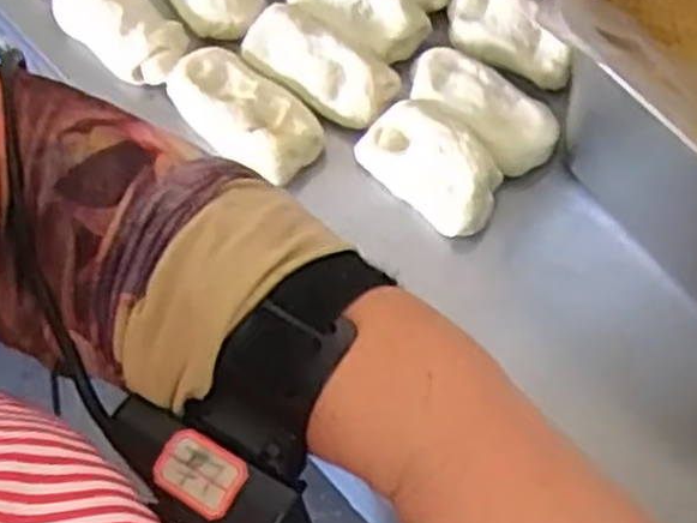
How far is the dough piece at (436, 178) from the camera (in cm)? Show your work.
Edges: (375, 121), (489, 222)
Actual size ≈ 9.7 cm
Apparent size = √((489 - 375)² + (222 - 121)²) = 152 px
Focal length ≈ 920 px
Distance = focal length × actual size / apparent size = 920 × 9.7 / 152 = 58.7 cm
